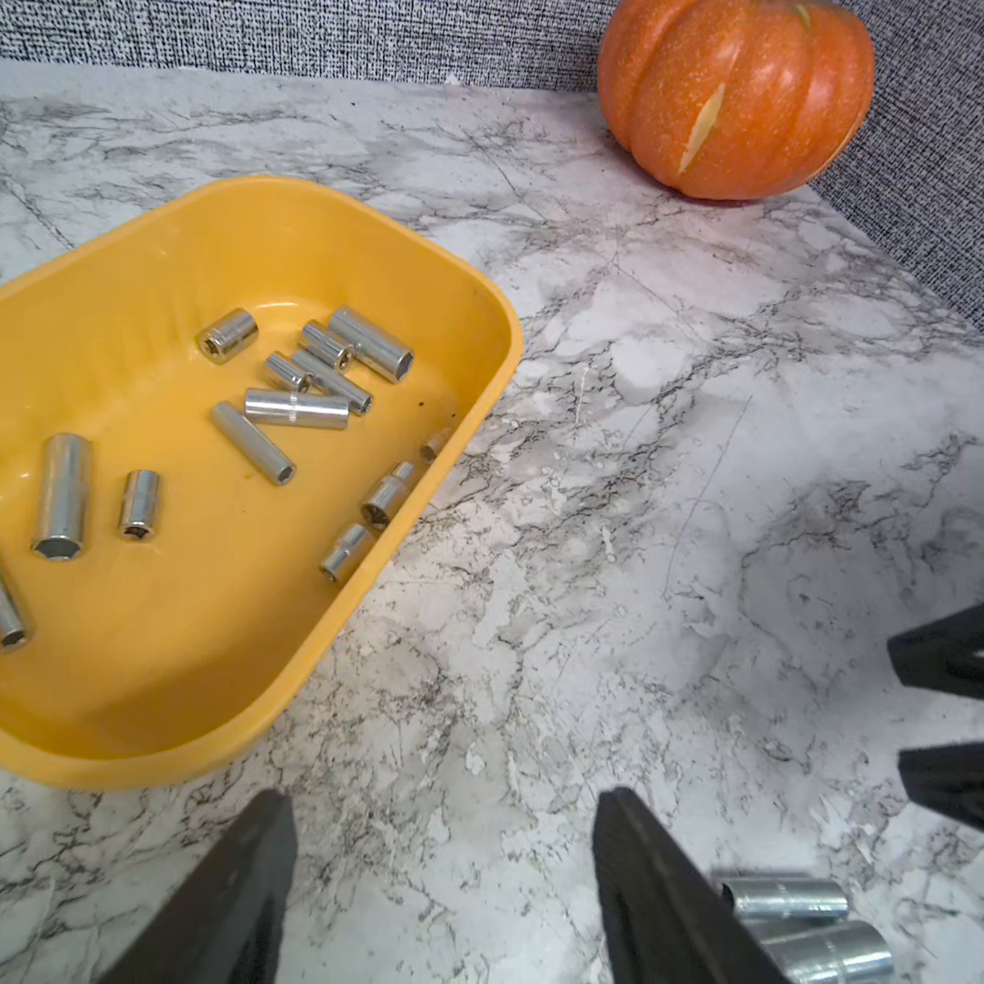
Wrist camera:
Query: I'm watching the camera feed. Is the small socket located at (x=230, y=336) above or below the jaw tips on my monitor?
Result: above
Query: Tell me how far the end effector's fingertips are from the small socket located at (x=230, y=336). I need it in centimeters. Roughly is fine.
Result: 23 cm
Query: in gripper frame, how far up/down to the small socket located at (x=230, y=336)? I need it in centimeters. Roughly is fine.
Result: up 3 cm
